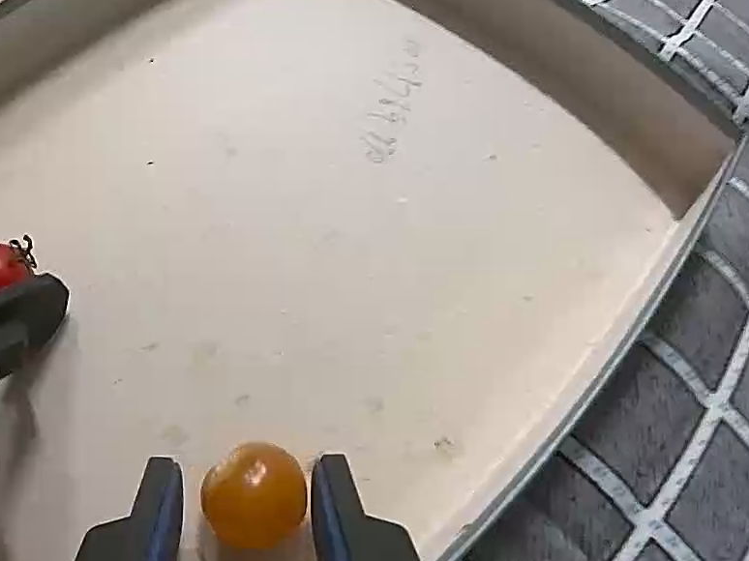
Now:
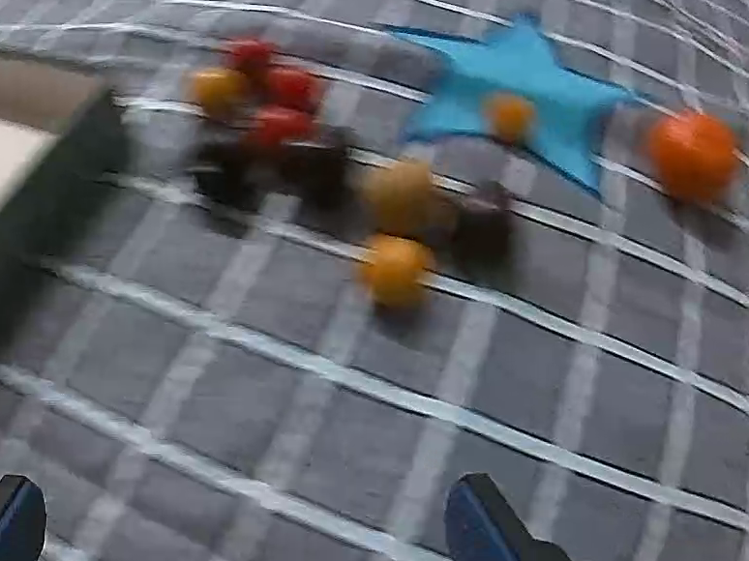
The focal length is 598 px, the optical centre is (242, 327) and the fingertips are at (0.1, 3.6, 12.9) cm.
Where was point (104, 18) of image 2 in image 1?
[633, 16]
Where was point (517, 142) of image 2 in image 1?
out of view
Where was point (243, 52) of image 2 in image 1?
out of view
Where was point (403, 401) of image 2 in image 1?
out of view
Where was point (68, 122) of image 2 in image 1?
[707, 183]
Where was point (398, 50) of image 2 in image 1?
out of view
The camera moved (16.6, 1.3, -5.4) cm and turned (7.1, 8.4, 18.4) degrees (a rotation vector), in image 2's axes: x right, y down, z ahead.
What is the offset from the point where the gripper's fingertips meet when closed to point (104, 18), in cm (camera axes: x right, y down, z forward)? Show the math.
In image 1: (633, 16)
Lens distortion: too large to triangulate
Depth by eye ~ 28.4 cm
Right of the camera ~ -7.4 cm
Down from the camera ~ -16.6 cm
Offset = (right, down, depth) - fingertips = (-7.4, -16.6, 28.4) - (0.1, 3.6, 12.9) = (-7.5, -20.2, 15.5) cm
Between the fingers? no
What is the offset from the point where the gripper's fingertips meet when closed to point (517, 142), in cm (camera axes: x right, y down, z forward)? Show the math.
In image 1: out of view, so can't triangulate
Depth by eye ~ 21.2 cm
Right of the camera ~ 11.0 cm
Down from the camera ~ -7.4 cm
Offset = (right, down, depth) - fingertips = (11.0, -7.4, 21.2) - (0.1, 3.6, 12.9) = (10.9, -11.0, 8.3) cm
Between the fingers? no
